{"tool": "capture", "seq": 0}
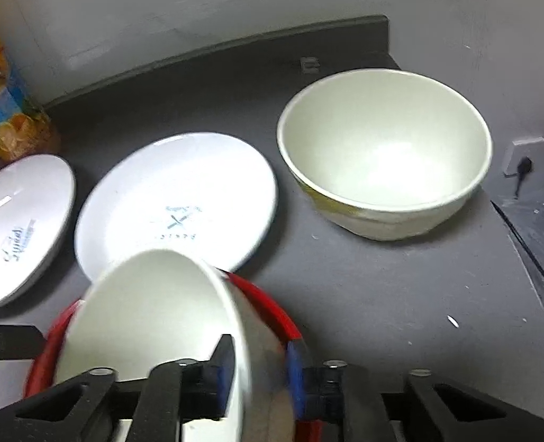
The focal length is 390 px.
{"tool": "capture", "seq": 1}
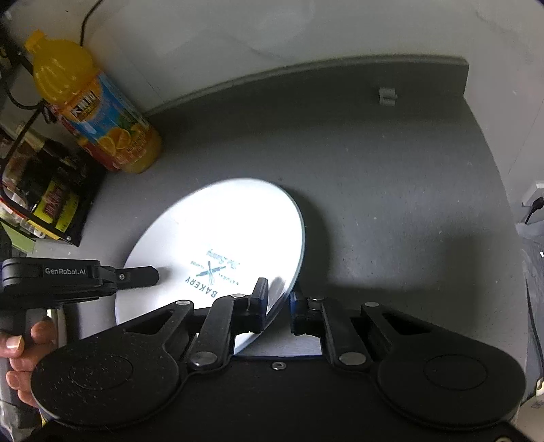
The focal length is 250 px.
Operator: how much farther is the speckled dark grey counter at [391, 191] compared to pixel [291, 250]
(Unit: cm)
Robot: The speckled dark grey counter at [391, 191] is farther by 4.7cm.
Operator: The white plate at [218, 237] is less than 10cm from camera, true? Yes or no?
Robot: No
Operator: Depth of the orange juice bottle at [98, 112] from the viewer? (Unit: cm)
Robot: Depth: 23.0cm.
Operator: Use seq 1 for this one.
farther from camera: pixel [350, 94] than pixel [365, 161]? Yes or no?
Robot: Yes
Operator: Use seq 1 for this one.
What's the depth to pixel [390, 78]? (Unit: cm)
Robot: About 22.6cm from the camera.
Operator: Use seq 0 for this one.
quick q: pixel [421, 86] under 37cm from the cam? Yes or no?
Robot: Yes
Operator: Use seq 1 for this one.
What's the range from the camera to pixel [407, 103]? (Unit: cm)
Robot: The depth is 23.3cm.
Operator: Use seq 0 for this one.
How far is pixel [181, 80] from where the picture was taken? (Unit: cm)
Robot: That's 43.9cm.
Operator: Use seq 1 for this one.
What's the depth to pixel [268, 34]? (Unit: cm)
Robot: 21.5cm from the camera.
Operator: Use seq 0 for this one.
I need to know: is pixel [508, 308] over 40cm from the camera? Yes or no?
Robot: No
